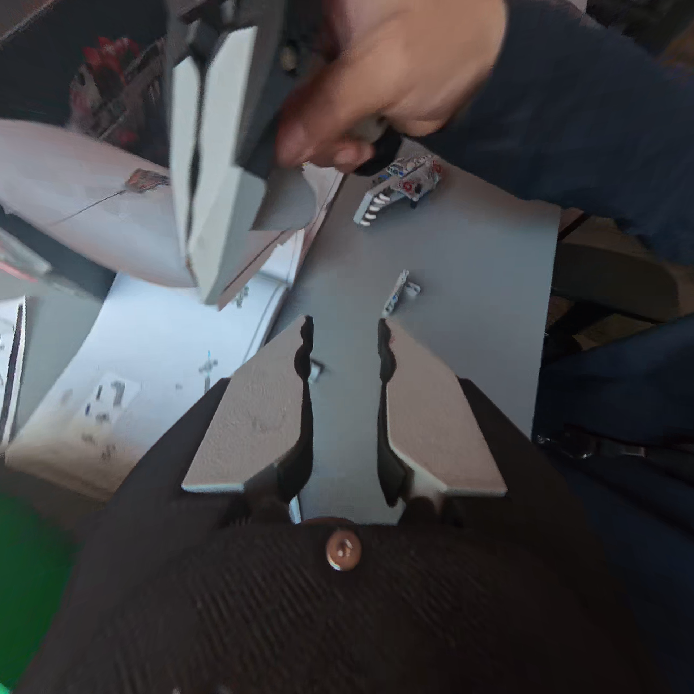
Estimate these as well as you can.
Tell me the distance from the viewpoint to the grey tabletop at pixel (x=450, y=263). Round it.
=> ~0.29 m
Say the depth of the point at (x=670, y=374). Round it.
=> ~0.25 m
From the camera, how far is the point at (x=660, y=49)? Round it.
=> ~0.75 m
Which would the camera see as farther away: the point at (x=609, y=287) or the point at (x=308, y=622)?
=> The point at (x=609, y=287)
Estimate, in the real 3D scene, the distance from the grey tabletop at pixel (x=450, y=263) to the point at (x=622, y=261). Round it.
=> ~0.32 m
Distance from camera to the point at (x=622, y=261): does it exceed 0.8 m? Write 1 for yes and 0 for no.
=> 0
